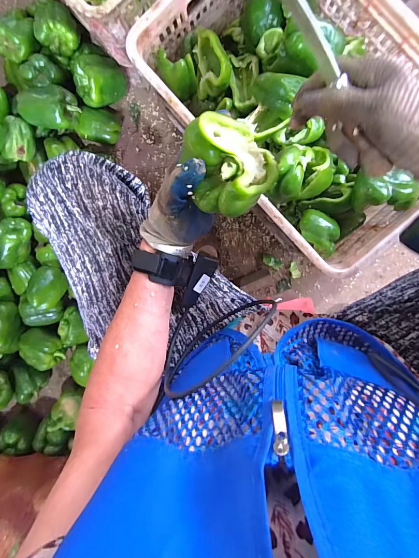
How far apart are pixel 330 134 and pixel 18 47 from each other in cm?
71.8

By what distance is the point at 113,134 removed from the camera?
691mm

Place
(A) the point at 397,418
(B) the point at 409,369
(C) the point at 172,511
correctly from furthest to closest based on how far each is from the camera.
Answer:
(B) the point at 409,369 > (A) the point at 397,418 > (C) the point at 172,511

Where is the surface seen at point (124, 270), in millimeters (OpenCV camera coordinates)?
(-111, -15, 401)

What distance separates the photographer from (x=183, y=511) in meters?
0.21

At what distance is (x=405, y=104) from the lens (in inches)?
8.02

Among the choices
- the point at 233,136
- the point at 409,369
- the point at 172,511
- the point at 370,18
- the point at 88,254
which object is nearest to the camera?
the point at 172,511

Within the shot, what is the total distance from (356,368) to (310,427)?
12.0 cm

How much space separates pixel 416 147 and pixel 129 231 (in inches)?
12.98

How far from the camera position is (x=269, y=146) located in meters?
0.54

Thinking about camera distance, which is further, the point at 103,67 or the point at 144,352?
the point at 103,67

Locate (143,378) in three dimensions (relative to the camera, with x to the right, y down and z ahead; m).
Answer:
(-0.073, 0.104, 0.359)

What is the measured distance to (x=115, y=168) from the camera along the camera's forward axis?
429mm

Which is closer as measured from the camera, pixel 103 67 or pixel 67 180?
pixel 67 180

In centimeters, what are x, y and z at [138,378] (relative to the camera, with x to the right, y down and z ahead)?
(-7.8, 10.3, 35.4)

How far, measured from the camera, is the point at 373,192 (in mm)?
454

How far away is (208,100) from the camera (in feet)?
1.82

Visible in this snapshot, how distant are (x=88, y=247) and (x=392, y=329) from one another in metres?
0.37

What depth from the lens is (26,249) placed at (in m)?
0.72

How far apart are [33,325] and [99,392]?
0.53 metres

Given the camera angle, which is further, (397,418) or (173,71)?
(173,71)

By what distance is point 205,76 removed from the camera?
1.659ft

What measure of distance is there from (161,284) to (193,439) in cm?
16.7
